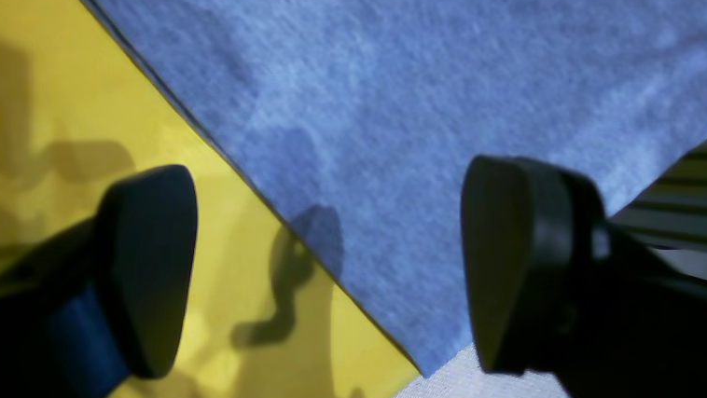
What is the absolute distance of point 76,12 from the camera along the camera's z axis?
160 mm

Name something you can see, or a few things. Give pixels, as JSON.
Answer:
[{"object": "t-shirt", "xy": [406, 52]}]

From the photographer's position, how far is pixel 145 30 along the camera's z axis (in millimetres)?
168

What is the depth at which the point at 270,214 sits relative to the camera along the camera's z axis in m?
0.189

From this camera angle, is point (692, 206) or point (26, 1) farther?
point (692, 206)

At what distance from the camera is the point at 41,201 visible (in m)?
0.162

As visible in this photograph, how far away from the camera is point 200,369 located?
0.601 ft

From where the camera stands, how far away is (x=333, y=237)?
0.662 feet

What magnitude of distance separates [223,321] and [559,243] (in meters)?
0.142

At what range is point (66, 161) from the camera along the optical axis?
16.3cm

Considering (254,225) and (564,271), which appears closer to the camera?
(564,271)

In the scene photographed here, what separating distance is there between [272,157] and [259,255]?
0.123 ft

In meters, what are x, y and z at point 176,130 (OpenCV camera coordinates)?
(-0.061, -0.023, 0.174)

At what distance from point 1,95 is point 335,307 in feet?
0.445

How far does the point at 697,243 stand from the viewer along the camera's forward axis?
385mm

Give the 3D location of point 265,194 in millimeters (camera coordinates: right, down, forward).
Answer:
(-33, -2, 190)

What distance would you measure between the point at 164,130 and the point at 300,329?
90mm

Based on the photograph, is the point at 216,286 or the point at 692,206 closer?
the point at 216,286
